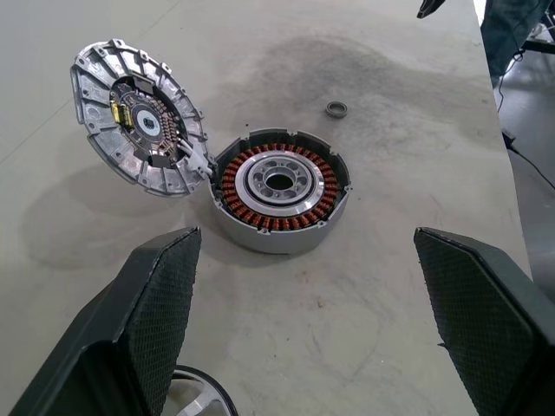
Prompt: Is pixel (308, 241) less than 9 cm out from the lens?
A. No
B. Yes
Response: A

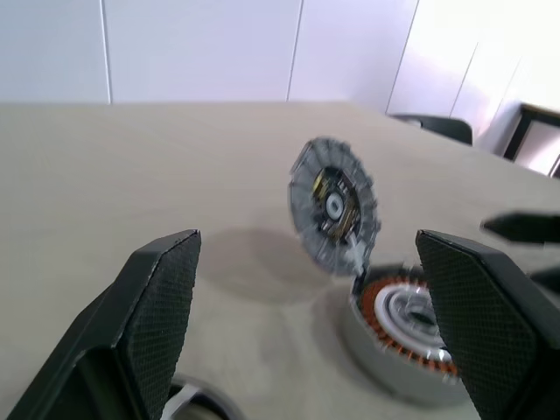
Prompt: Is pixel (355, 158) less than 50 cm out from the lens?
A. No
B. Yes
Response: B

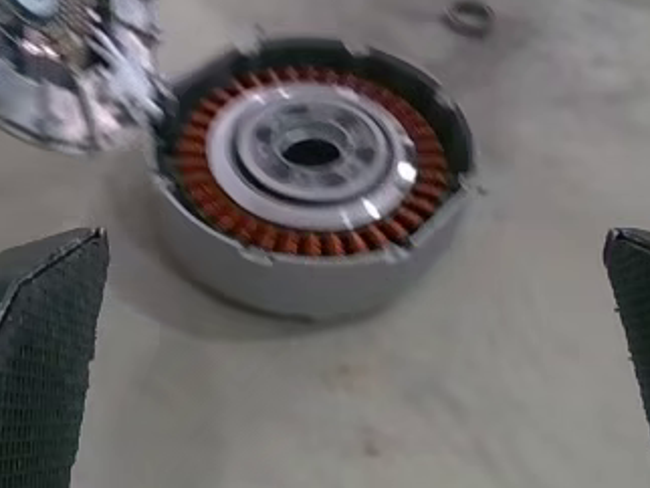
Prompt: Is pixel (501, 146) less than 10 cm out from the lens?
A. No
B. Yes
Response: A

